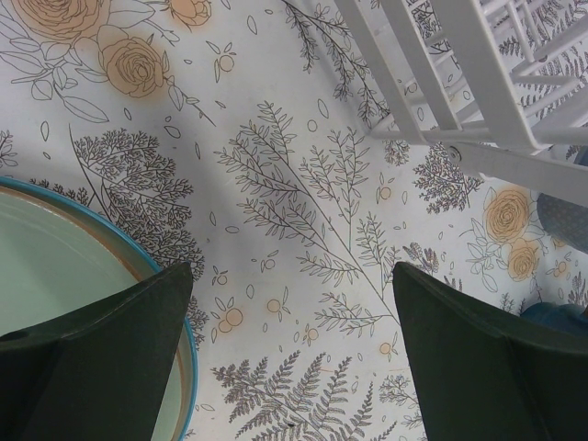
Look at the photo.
2 cm forward along the gripper axis — would that still leave it short of the plate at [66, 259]? Answer: No
Quick one: lateral offset from the jaws to the plate? Answer in a sentence. Answer: The lateral move that lines the hand up with the plate is 10.1 cm to the left.
